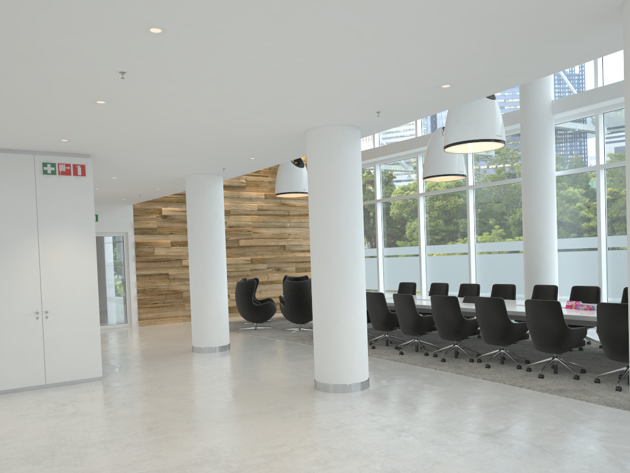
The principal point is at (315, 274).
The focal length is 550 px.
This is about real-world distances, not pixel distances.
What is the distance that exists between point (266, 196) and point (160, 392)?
984cm

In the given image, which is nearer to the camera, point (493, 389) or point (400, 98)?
point (400, 98)

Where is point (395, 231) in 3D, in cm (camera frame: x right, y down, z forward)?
(229, -122, 1546)

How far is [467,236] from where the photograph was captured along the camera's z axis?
13.3 meters

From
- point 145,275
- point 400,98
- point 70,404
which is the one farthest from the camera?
point 145,275

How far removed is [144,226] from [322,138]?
884 cm

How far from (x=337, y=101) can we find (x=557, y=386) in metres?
4.02

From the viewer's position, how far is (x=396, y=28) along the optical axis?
12.0ft

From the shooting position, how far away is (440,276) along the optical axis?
46.8 feet

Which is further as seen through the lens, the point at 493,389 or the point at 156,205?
the point at 156,205

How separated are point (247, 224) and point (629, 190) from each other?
41.9 ft

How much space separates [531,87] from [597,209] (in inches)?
109

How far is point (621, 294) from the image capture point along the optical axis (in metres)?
10.6

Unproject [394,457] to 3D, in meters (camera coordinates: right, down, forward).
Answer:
(0.62, 1.43, 4.27)

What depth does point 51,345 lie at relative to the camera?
7192 millimetres

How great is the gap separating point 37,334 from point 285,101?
4.52m

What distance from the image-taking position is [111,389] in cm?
696

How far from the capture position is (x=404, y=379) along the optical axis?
691cm

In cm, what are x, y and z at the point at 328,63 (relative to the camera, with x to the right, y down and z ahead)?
(11, -165, 429)

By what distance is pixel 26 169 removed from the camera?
702cm

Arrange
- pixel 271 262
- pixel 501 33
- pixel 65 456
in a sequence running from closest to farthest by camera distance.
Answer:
pixel 501 33
pixel 65 456
pixel 271 262

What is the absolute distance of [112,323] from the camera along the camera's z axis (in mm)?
13688

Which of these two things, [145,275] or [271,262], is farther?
[271,262]
